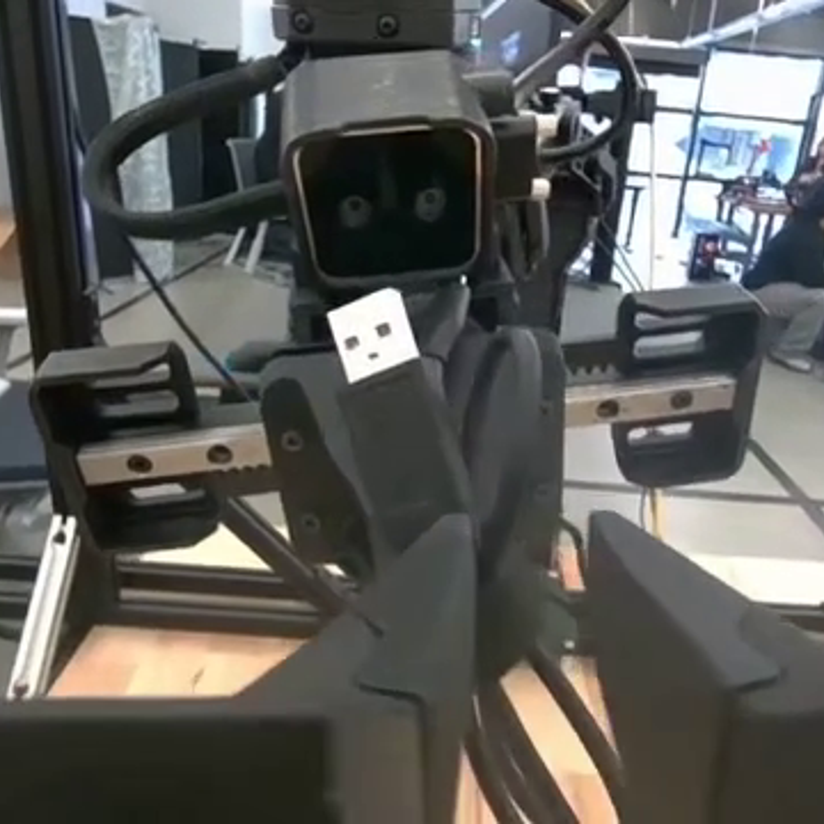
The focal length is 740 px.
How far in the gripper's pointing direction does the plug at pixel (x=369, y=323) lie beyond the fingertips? About 6.2 cm.
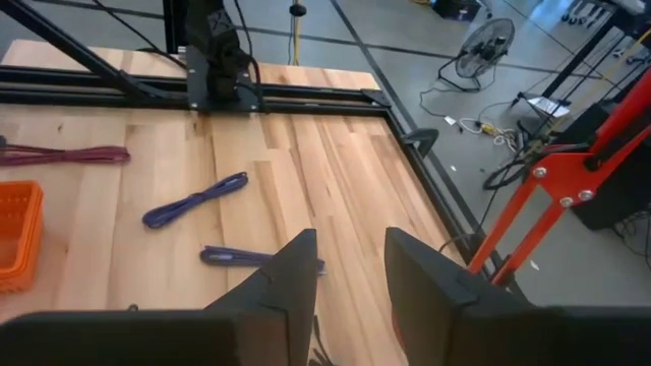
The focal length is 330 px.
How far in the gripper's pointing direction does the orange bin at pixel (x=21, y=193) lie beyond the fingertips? About 24.8 cm.
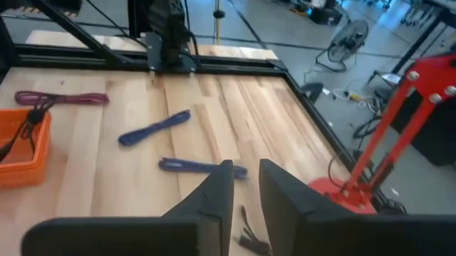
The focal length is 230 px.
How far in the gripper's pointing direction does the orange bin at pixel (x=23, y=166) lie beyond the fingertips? About 17.2 cm.
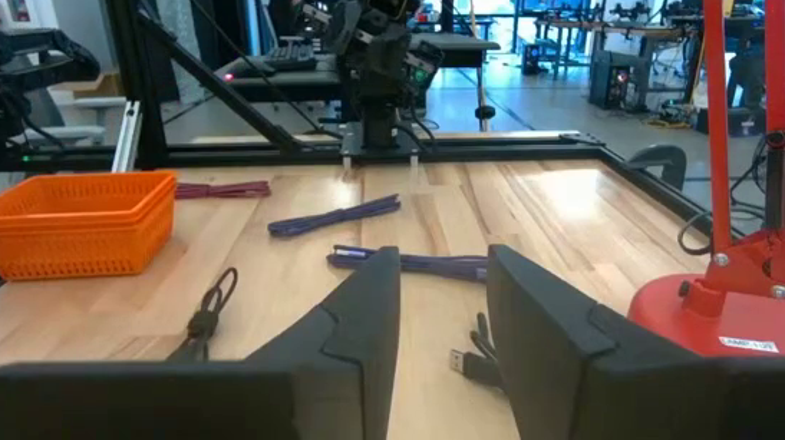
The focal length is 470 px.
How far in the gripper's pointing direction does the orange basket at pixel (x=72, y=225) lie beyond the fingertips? About 27.5 cm.
